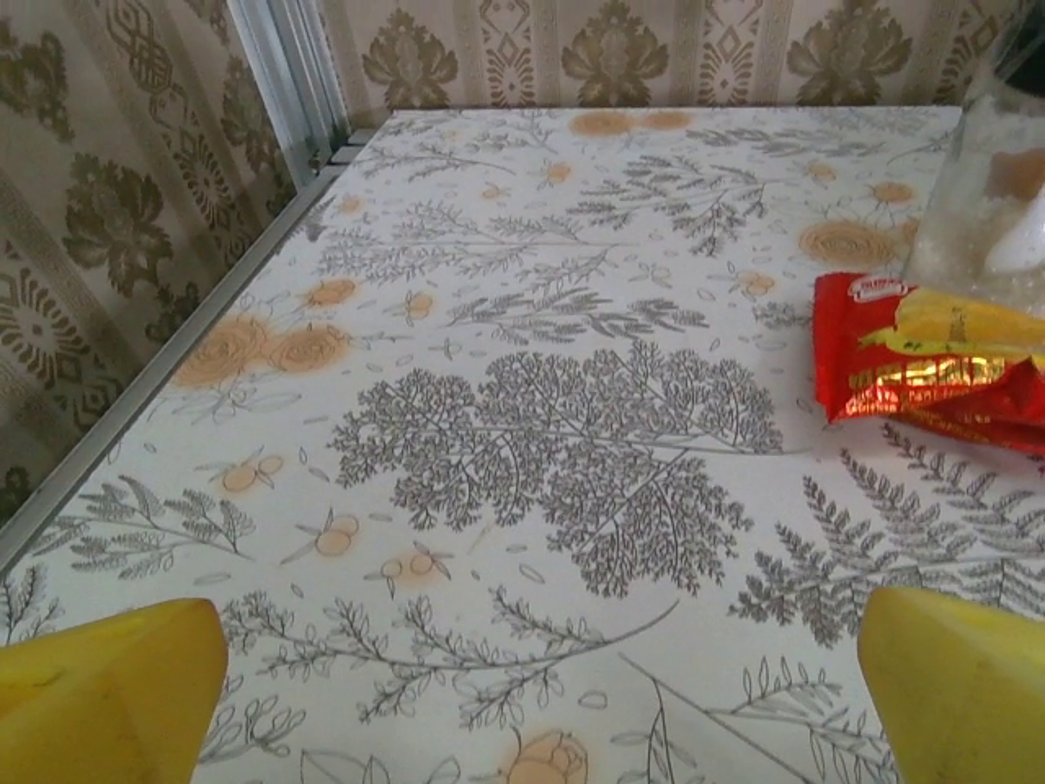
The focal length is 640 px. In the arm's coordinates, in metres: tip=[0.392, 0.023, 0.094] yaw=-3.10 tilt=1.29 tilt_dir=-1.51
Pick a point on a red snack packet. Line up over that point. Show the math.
Red snack packet: at (939, 358)
Going straight down, the gripper lands: below the picture
Error right in the picture ≈ 0.115 m
Error up in the picture ≈ 0.095 m
Picture right, in the arm's axes = (cos(yaw), sin(yaw)) = (cos(-3.10), sin(-3.10)) = (-0.999, -0.042)
Picture up, in the arm's axes = (-sin(yaw), cos(yaw)) = (0.042, -0.999)
Move = error right × picture right + error up × picture up = 0.115 × (-0.999, -0.042) + 0.095 × (0.042, -0.999) = (-0.111, -0.100) m
Goal = tip + move = (0.392, 0.023) + (-0.111, -0.100) = (0.281, -0.077) m
Length of the move = √((-0.111)² + (-0.100)²) = 0.149 m
Lined up before moving (within 0.02 m)? 0.149 ≥ 0.02, so no
